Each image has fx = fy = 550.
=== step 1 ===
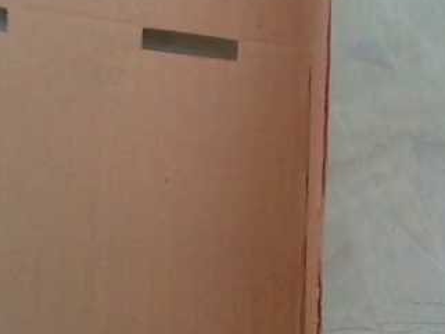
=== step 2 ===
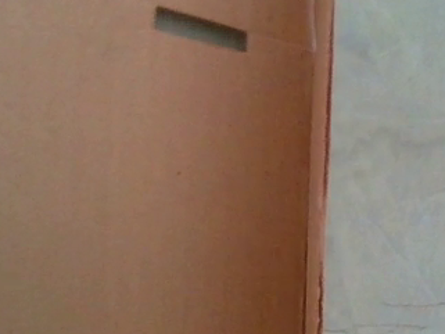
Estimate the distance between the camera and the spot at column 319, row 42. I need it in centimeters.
13.5 cm

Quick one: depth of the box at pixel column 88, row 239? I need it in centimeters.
10.5 cm

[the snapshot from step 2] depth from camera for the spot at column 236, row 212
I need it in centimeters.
12.1 cm

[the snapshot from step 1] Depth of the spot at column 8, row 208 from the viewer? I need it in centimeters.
11.6 cm

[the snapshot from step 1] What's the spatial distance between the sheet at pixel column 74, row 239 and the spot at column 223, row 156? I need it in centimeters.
3.8 cm

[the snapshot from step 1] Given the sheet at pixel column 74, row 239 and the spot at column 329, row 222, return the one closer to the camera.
the sheet at pixel column 74, row 239

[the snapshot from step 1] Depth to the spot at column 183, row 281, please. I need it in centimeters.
12.5 cm

